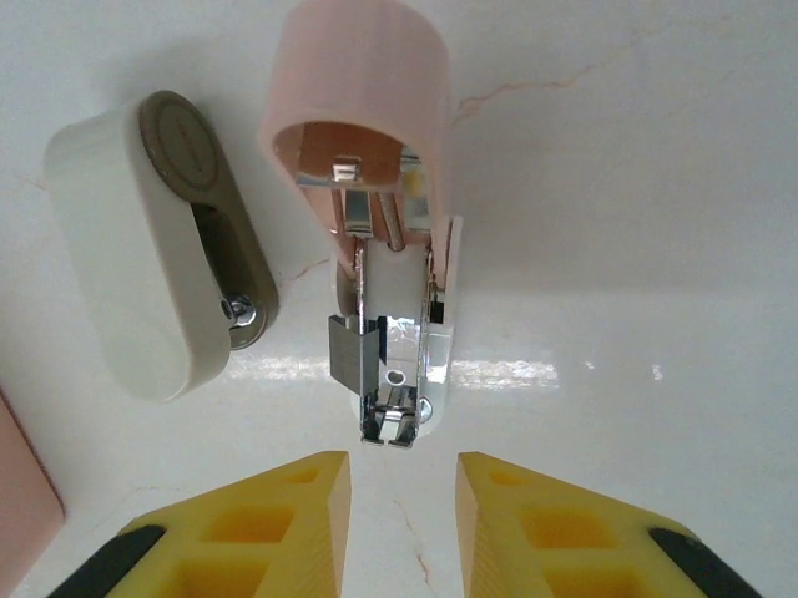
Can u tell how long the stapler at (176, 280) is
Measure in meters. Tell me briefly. close to 0.06 metres
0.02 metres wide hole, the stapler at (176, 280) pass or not No
